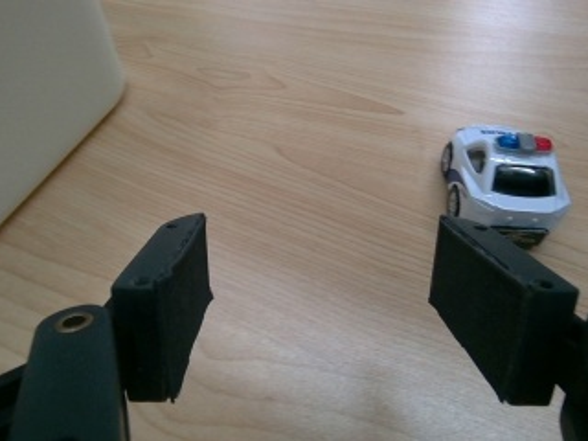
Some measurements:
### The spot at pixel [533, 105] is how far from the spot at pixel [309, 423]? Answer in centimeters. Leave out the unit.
20.5

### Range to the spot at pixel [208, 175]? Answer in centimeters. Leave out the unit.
20.4

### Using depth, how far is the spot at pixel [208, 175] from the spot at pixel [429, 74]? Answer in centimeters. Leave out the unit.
14.7

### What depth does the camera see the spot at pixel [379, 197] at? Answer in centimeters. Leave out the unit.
19.3

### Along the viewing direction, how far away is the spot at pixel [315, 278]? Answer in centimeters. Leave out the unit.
17.0

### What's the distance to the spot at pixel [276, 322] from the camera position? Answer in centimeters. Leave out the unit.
16.0

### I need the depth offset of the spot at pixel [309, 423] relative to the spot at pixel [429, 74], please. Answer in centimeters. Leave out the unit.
-10.4

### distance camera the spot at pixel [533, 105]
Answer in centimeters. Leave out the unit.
22.4

